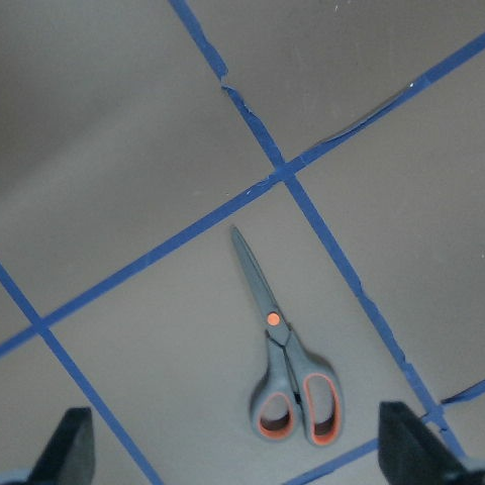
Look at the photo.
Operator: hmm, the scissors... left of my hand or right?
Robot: right
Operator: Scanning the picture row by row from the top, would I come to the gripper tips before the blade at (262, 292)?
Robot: no
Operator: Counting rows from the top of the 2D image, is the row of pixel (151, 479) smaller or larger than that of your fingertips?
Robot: larger
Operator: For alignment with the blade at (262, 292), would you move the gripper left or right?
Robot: right
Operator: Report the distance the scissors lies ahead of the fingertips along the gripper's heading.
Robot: 0.214 m
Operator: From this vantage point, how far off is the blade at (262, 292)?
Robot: 0.374 m
